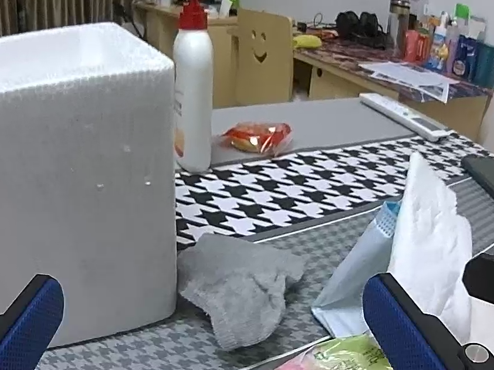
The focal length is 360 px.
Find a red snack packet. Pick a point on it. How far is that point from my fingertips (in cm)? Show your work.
Where the fingertips would meet: at (211, 264), depth ≈ 13.1 cm
Red snack packet: at (269, 139), depth ≈ 41.9 cm
Forward = object depth - fingertip depth = 41.9 - 13.1 = 28.8 cm
Right of the fingertips ≈ 6.7 cm
Down from the fingertips ≈ -7.1 cm
Straight-line distance = sqrt(forward^2 + right^2 + down^2) = sqrt(28.8^2 + 6.7^2 + (-7.1)^2) = 30.4 cm
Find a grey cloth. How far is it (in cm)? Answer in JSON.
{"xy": [237, 279], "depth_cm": 20.6}
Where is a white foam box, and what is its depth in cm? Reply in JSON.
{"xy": [5, 160], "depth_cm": 12.4}
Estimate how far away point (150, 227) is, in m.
0.17
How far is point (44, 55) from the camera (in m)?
0.25
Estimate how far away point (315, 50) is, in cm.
107.7
